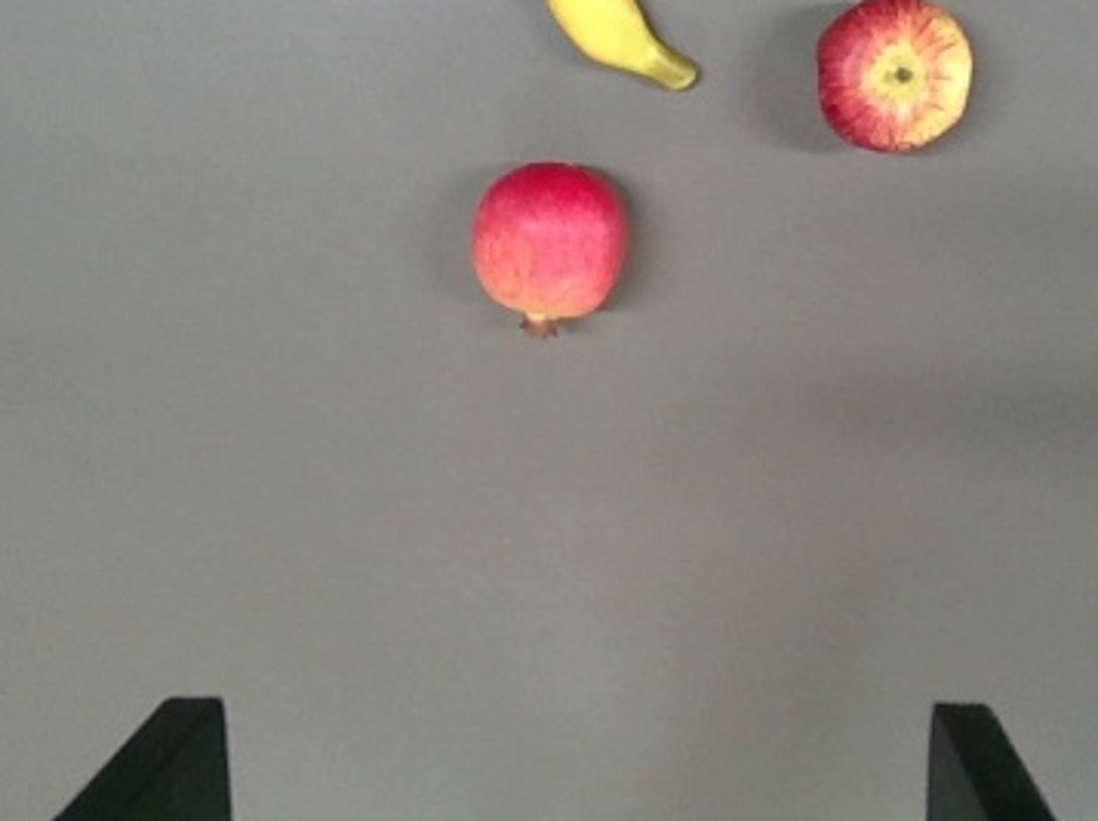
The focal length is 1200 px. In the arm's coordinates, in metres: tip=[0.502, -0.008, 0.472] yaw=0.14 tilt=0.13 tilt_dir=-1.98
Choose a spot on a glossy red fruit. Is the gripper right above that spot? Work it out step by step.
Glossy red fruit: pixel (552, 226)
Spot straight below the gripper: (693, 253)
Gap right in the picture ≈ -0.065 m
Gap up in the picture ≈ 0.024 m
Picture right, in the arm's axes = (cos(yaw), sin(yaw)) = (cos(0.14), sin(0.14)) = (0.990, 0.140)
Picture up, in the arm's axes = (-sin(yaw), cos(yaw)) = (-0.140, 0.990)
Move = gap right · picture right + gap up · picture up = -0.065 · (0.990, 0.140) + 0.024 · (-0.140, 0.990) = (-0.068, 0.015) m
New position = tip + move = (0.502, -0.008) + (-0.068, 0.015) = (0.434, 0.007) m
Length of the move = √((-0.068)² + 0.015²) = 0.070 m
Lined up (within 0.02 m)? 0.070 ≥ 0.02, so no
